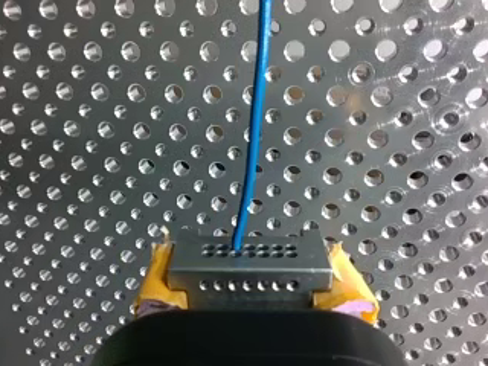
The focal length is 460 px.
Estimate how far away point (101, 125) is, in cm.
24.6
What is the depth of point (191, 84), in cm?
22.6
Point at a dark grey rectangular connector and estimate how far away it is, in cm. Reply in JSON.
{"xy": [266, 276], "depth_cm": 11.3}
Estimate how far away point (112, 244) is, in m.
0.281
